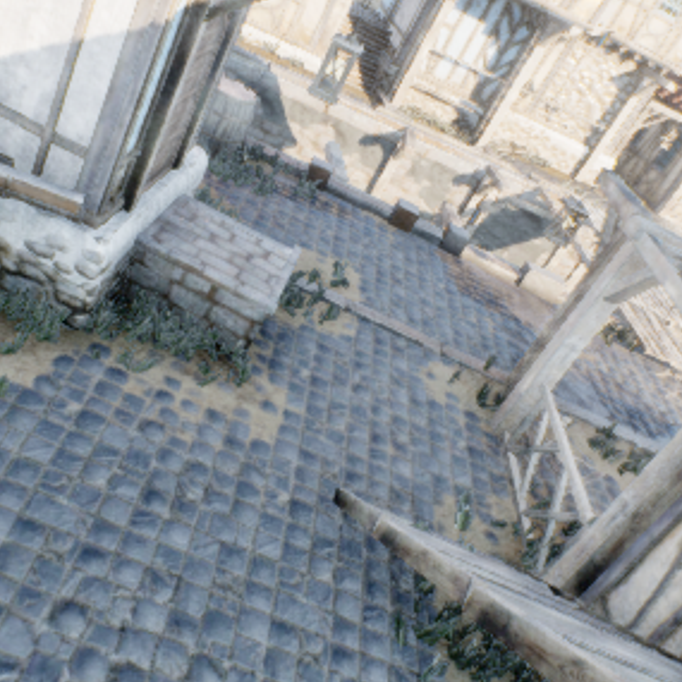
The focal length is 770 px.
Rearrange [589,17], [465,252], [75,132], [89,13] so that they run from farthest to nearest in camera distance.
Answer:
[589,17]
[465,252]
[75,132]
[89,13]

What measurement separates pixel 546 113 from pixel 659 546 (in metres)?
19.7

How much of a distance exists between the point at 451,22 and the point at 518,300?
9925mm

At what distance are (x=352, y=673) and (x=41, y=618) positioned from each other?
89.9 inches

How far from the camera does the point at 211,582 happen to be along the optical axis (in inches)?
229

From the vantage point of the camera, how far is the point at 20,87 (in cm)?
640

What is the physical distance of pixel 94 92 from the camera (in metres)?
6.33

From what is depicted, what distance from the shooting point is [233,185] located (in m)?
11.7

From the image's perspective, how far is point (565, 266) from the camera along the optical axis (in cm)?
2204

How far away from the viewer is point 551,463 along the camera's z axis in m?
9.56

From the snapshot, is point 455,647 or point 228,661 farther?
point 455,647

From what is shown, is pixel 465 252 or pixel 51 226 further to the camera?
pixel 465 252

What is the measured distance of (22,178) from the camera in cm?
620

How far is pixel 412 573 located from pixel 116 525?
8.78ft

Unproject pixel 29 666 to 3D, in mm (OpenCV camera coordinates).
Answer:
(-1910, 1976, 4705)

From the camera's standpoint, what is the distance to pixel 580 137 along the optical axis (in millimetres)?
23751

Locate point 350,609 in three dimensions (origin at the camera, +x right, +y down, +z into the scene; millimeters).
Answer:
(60, 2132, 6283)

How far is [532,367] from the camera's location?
30.4ft

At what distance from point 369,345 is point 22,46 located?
5.33 m

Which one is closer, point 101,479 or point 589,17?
point 101,479

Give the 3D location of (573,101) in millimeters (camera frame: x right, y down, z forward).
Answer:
(6938, -7251, 23052)

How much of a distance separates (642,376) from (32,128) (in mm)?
10624

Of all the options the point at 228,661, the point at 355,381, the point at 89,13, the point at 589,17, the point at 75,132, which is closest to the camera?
the point at 228,661
